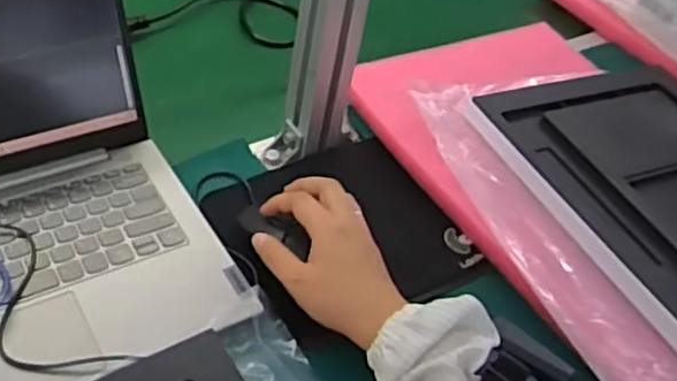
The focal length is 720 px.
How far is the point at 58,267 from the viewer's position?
531 millimetres

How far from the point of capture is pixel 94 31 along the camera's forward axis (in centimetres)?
59.7

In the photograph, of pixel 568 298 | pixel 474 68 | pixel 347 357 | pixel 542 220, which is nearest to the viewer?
pixel 347 357

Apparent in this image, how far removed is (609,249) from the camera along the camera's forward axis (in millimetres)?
589

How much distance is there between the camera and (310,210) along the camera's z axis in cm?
54.0

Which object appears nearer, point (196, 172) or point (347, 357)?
point (347, 357)

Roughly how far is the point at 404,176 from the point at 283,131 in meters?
0.121

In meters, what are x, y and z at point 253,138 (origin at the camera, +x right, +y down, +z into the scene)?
(-0.084, -0.050, 0.693)

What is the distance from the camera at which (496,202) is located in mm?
641

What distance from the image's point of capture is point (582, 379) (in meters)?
0.516

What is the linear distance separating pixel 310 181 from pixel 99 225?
0.569 feet

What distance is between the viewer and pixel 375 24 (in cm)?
123.2

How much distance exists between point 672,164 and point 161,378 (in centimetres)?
49.6

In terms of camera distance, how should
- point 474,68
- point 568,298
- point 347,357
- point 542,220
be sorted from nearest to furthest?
point 347,357, point 568,298, point 542,220, point 474,68

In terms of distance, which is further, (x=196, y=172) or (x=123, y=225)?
(x=196, y=172)

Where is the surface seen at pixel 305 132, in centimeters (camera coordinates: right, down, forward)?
(-3.2, -5.3, 65.9)

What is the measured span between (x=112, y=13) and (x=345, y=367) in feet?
1.158

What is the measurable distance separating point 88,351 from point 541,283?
1.129 feet

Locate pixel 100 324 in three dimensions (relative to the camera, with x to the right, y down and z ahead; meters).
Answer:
(-0.169, 0.095, 0.499)

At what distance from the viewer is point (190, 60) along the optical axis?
819 mm

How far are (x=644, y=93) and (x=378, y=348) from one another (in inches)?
16.81

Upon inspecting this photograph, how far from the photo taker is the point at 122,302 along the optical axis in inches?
20.28

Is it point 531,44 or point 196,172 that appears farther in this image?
point 531,44
